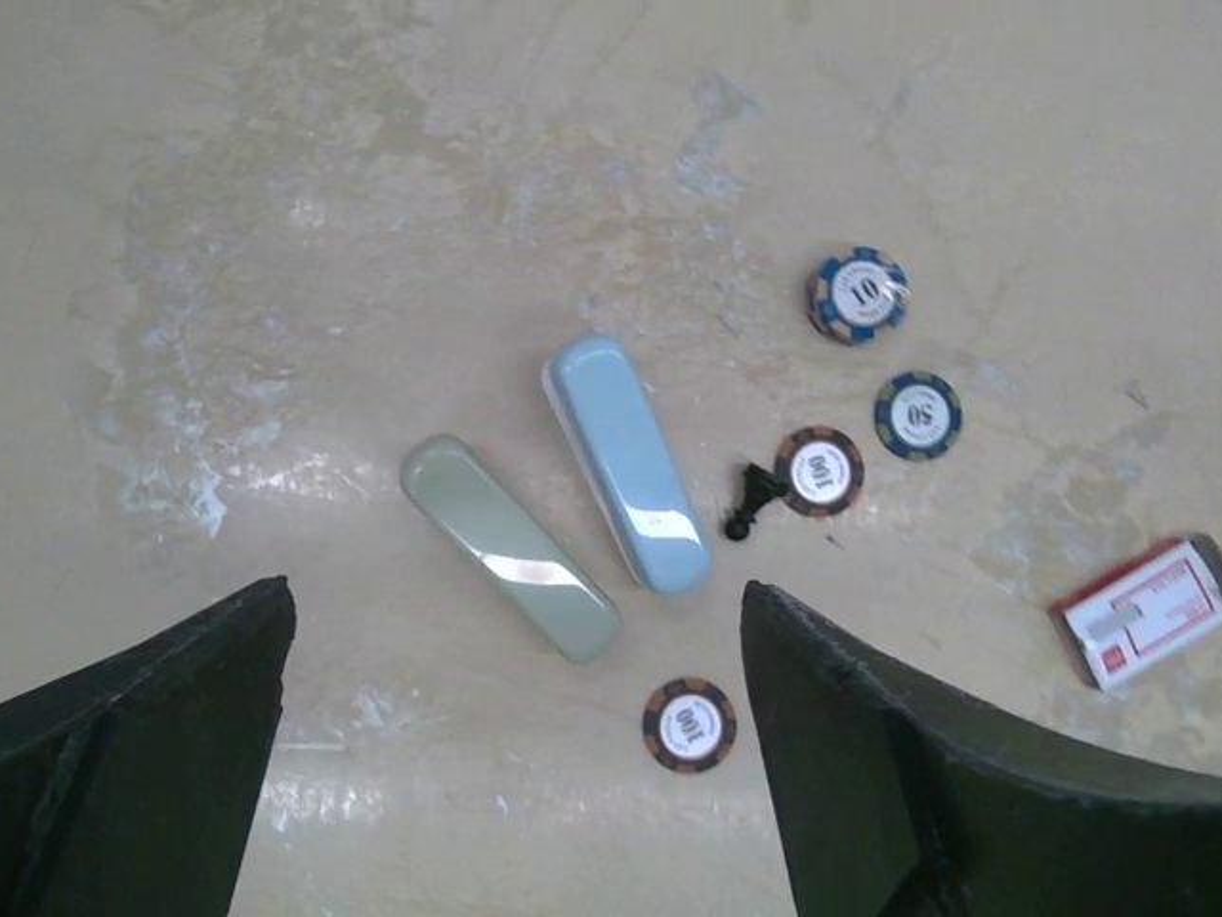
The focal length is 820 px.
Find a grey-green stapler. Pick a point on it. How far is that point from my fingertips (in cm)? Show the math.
Where the fingertips would meet: pixel (516, 600), depth ≈ 14.8 cm
Grey-green stapler: pixel (510, 547), depth ≈ 29.6 cm
Forward = object depth - fingertip depth = 29.6 - 14.8 = 14.8 cm
Right of the fingertips ≈ -1.0 cm
Down from the fingertips ≈ 0.5 cm
Distance = √(forward² + right² + down²) = √(14.8² + (-1.0)² + 0.5²) = 14.8 cm
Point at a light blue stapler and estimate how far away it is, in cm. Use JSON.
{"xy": [627, 465], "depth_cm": 30.2}
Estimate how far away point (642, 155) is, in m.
0.357
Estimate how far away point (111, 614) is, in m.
0.329
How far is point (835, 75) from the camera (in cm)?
36.6
